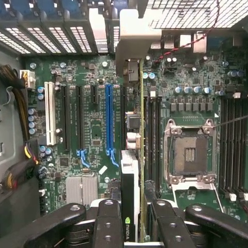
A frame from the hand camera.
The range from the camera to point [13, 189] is 22 centimeters.
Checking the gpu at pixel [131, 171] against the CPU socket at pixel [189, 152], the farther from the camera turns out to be the CPU socket.
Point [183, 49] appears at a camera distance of 27 centimeters.
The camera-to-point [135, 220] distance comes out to 12 centimeters.
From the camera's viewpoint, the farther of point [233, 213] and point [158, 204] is point [233, 213].
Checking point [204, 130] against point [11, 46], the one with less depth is point [11, 46].
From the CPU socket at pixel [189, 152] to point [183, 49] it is 14 centimeters.
